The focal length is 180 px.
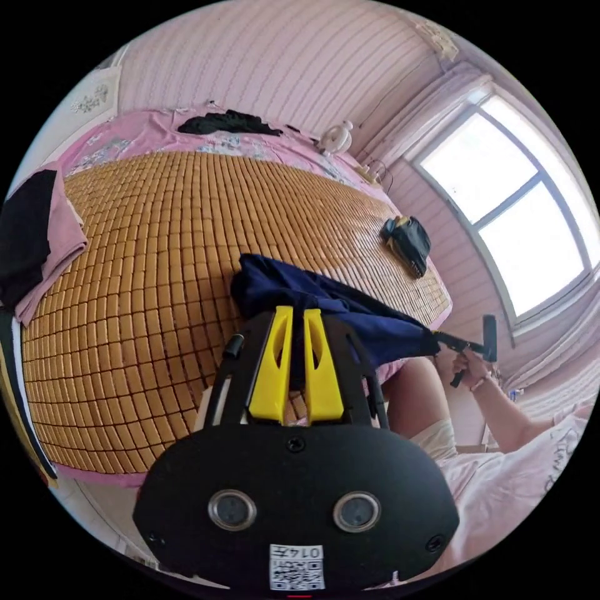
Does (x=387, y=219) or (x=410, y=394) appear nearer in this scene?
(x=410, y=394)

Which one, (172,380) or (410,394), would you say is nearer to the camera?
(172,380)

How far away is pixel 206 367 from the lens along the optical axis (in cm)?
25.0

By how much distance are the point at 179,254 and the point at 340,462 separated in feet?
1.293

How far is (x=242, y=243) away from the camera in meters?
0.382

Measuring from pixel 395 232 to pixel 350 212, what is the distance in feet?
0.750

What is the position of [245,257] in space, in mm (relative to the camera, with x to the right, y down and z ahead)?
(-109, -94, 323)

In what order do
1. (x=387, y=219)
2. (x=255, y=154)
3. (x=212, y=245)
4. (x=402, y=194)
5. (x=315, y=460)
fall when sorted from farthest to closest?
(x=402, y=194)
(x=387, y=219)
(x=255, y=154)
(x=212, y=245)
(x=315, y=460)

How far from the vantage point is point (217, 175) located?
0.437 metres

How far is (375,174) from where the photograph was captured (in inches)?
46.19

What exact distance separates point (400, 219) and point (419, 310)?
50.0cm

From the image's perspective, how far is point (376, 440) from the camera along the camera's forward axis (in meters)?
0.045

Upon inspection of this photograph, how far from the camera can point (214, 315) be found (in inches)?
11.33

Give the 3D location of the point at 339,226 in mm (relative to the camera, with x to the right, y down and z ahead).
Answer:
(143, -300, 619)

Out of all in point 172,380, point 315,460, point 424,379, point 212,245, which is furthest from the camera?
point 424,379

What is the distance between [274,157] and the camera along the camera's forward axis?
65.3 centimetres

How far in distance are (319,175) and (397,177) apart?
4.988 feet

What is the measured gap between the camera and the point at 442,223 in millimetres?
1328

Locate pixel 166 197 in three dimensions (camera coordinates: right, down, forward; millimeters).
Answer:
(-347, -278, 319)

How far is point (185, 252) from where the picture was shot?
30.3cm

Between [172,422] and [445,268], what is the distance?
2143 mm

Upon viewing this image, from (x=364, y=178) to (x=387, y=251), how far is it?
93.8 centimetres
